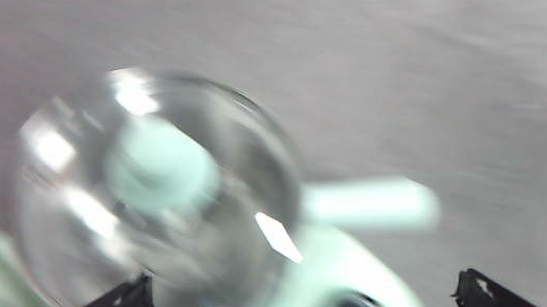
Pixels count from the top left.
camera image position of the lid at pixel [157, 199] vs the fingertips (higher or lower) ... higher
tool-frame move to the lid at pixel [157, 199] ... 2.9 inches to the left, then 0.9 inches down, then 4.3 inches forward
